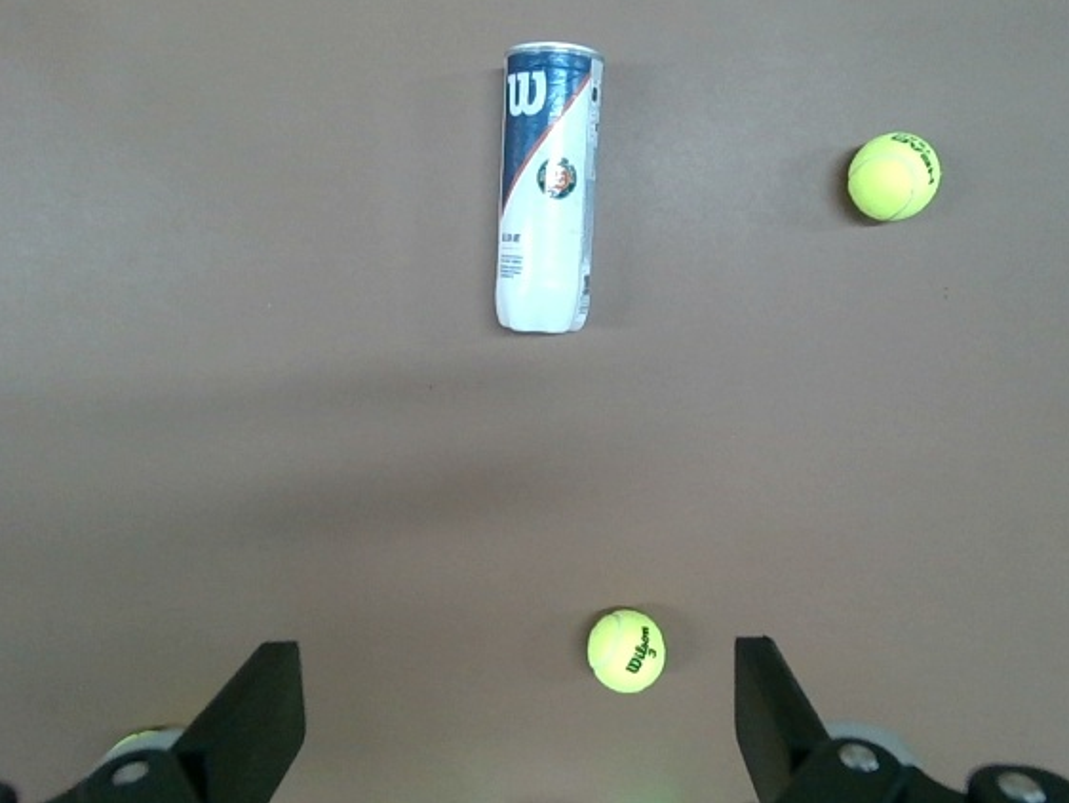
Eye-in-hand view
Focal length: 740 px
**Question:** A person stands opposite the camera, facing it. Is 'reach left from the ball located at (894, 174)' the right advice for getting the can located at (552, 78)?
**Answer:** No

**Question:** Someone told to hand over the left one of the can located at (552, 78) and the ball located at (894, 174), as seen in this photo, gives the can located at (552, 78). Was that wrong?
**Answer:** No

